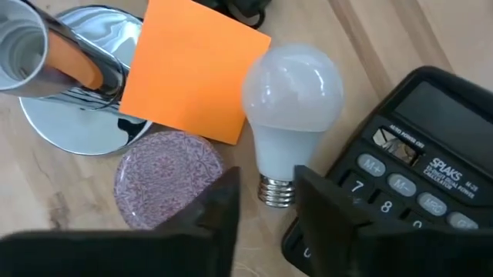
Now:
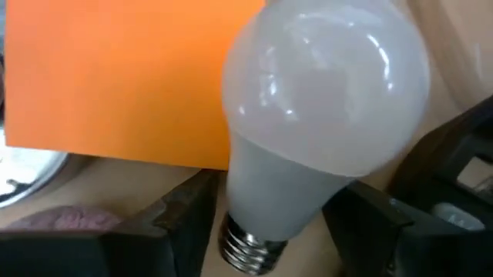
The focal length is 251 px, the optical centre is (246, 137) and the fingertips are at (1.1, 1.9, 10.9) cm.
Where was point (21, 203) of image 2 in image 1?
[130, 145]
